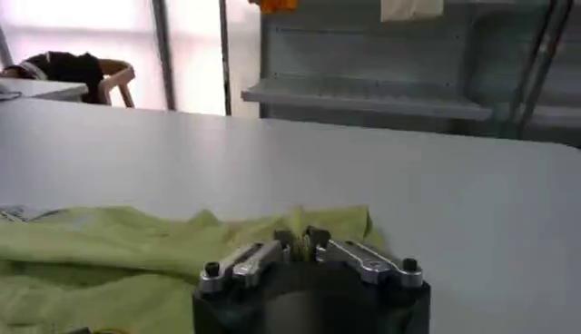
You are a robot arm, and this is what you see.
Operator: Need depth of the surface at (50, 259) from the camera. Answer in centimeters. Answer in JSON.
Robot: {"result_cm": 23.1}
Operator: What's the depth of the surface at (363, 140) in this frame? Answer in centimeters. Answer in JSON.
Robot: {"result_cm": 52.4}
Operator: distance camera the surface at (412, 230)
Answer in centimeters. Answer in JSON.
Robot: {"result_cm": 29.2}
